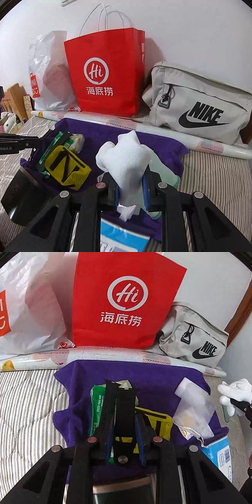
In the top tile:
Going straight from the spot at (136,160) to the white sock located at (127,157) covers 8 mm.
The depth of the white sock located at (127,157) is 99 mm.
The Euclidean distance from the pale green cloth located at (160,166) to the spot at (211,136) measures 232 mm.
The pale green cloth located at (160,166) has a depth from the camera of 117 mm.
